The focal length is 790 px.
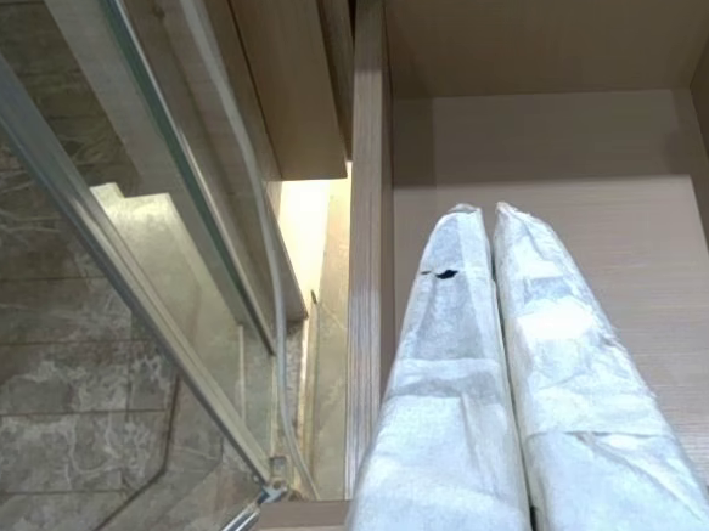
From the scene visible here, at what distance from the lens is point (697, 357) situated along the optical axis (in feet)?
1.609

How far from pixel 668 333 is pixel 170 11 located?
36.6cm

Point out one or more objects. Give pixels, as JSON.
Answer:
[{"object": "glass panel", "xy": [40, 140]}]

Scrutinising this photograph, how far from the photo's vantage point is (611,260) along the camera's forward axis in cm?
52.9

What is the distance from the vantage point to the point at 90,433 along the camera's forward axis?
71.1 cm

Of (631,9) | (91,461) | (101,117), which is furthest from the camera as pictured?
(91,461)

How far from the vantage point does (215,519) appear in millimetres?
660

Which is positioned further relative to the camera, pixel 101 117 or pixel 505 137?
pixel 505 137

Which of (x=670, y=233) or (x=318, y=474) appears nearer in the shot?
(x=670, y=233)

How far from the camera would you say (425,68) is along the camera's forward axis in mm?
580

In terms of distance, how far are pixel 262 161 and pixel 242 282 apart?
0.324 feet

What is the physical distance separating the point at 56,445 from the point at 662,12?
605mm

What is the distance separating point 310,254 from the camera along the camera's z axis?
0.727 meters

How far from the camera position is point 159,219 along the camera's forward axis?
465mm

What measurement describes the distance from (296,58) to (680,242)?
11.59 inches

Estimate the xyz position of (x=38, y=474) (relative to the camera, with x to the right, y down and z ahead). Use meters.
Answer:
(-0.269, 0.179, 0.695)

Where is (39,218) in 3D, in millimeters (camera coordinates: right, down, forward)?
(-318, -50, 828)

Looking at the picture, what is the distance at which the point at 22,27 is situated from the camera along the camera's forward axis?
31.9cm
